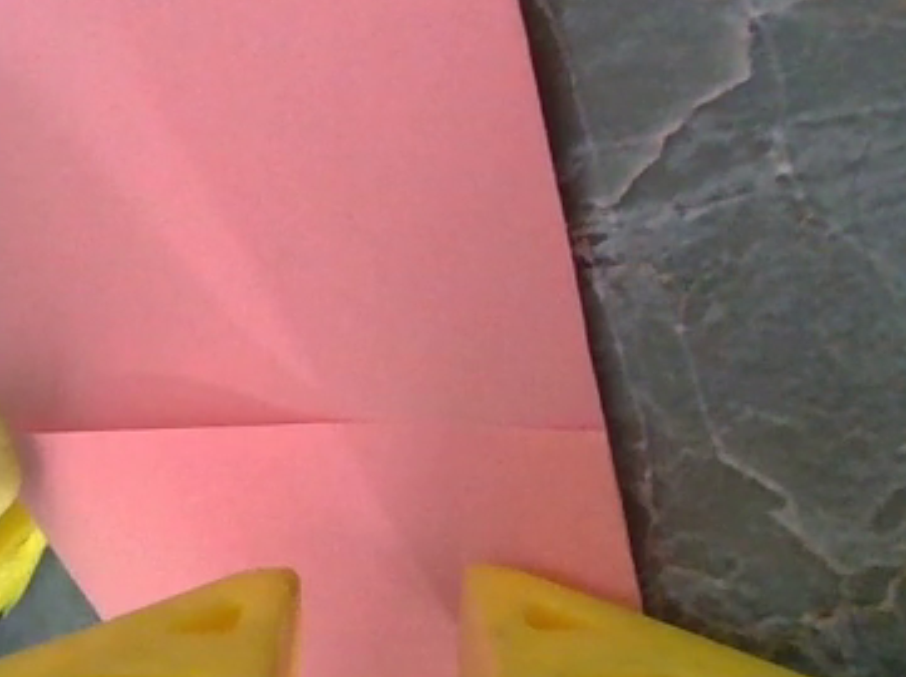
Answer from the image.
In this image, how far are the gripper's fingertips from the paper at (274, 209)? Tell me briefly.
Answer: About 44 mm from the paper at (274, 209).
